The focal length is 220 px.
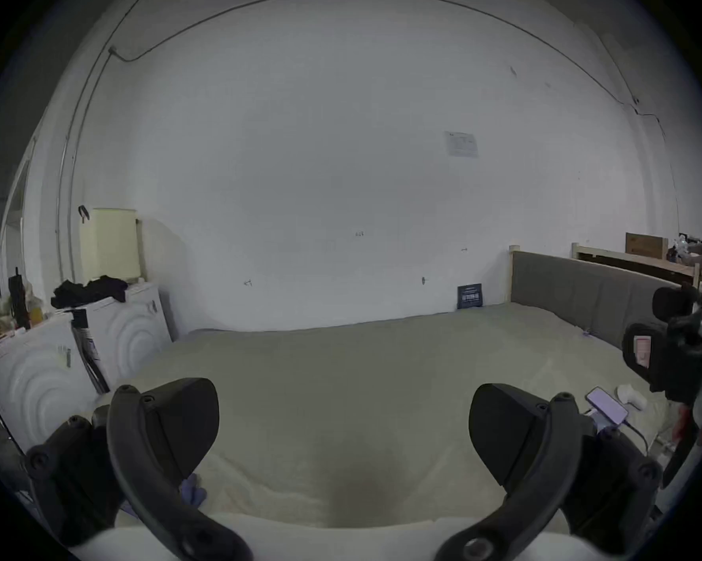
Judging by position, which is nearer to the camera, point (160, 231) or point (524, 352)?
point (524, 352)

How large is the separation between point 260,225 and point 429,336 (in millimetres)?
1007

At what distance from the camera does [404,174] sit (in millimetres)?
1105

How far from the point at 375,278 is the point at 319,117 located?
0.961m

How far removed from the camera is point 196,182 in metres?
1.048

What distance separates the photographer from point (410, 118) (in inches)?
40.91

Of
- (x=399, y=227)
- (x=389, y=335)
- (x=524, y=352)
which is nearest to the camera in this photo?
(x=524, y=352)

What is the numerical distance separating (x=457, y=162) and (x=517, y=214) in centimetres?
54.0

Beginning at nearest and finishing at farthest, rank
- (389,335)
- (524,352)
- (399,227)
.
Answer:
(524,352) < (389,335) < (399,227)

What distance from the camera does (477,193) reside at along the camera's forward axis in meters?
1.135

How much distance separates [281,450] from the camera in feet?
1.336

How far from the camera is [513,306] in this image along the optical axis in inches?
41.22

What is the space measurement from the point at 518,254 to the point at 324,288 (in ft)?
3.763

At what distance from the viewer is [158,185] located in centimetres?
102.4

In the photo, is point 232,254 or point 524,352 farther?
point 232,254

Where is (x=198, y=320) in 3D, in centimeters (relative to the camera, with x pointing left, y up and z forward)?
(96.6, -25.7, 119.9)

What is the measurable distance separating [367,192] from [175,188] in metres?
1.188

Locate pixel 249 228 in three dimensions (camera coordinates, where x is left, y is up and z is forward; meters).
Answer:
(0.553, 0.284, 1.119)

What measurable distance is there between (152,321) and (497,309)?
194.9 centimetres

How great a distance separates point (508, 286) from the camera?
3.965 ft

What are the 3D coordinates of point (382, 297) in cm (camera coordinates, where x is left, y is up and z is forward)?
(-17.2, -9.1, 121.7)

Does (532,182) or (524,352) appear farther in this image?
(532,182)

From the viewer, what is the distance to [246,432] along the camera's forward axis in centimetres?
45.1
